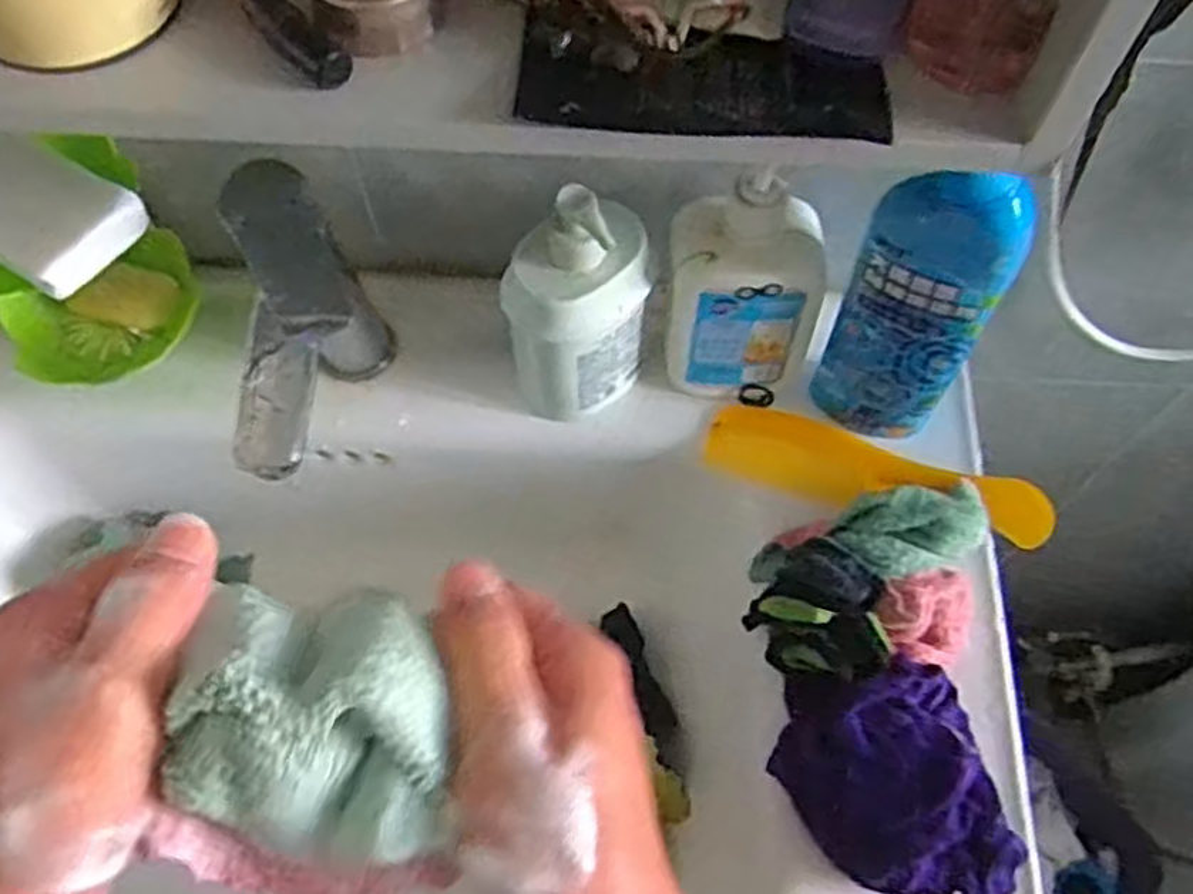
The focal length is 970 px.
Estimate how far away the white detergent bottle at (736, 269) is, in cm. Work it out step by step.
Edge pixels: (746, 170), (746, 387)
Actual size ≈ 12.4 cm
Size in pixels = 387 - 170 = 217 px
Depth = focal length · actual size / size in pixels = 970 · 12.4 / 217 = 55.4 cm
